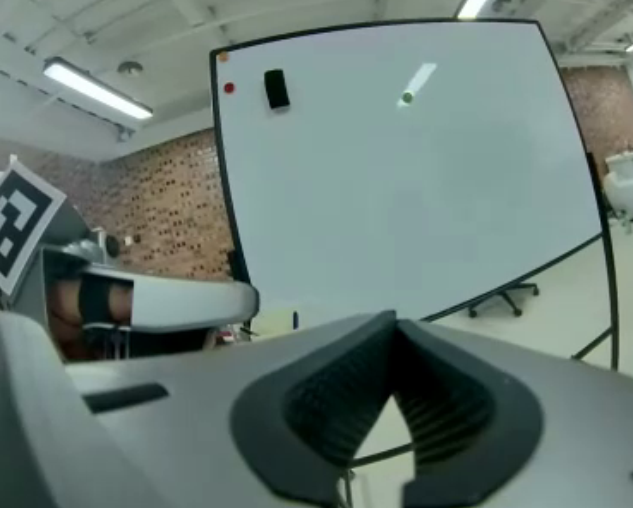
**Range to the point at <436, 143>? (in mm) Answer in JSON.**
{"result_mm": 634}

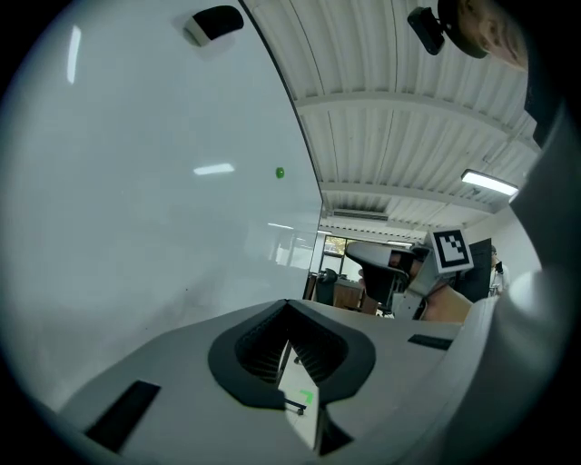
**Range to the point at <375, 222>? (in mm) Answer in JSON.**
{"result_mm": 3204}

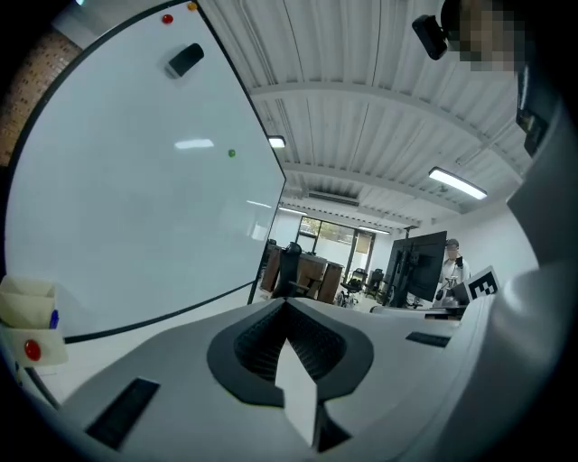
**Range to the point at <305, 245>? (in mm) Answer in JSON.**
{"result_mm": 4530}

